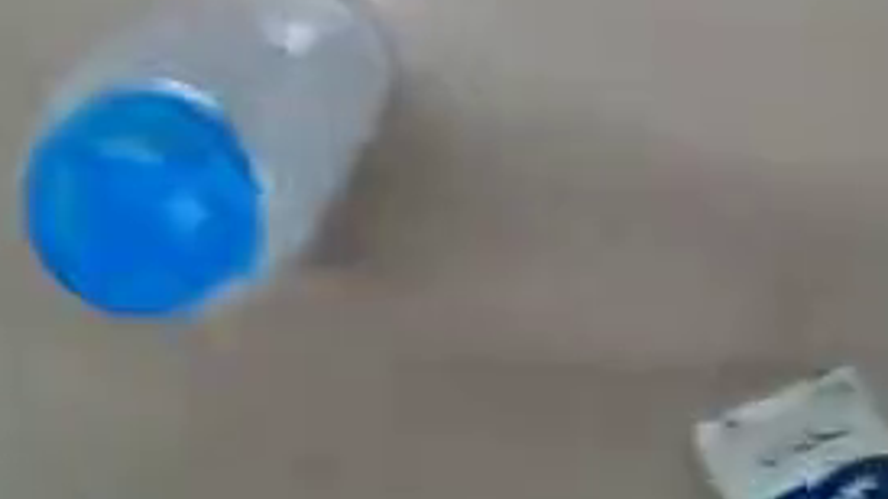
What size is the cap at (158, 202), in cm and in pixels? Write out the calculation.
Actual size ≈ 6.5 cm
Edges: (27, 202), (260, 202)
Apparent size = 260 - 27 = 233 px
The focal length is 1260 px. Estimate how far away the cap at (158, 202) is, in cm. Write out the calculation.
Distance from the camera = focal length × actual size / apparent size = 1260 × 6.5 / 233 = 35.2 cm
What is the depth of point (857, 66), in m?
0.564
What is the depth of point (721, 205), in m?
0.582
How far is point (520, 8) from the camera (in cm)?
56.6
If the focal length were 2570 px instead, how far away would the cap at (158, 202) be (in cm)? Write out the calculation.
Distance from the camera = focal length × actual size / apparent size = 2570 × 6.5 / 233 = 71.7 cm
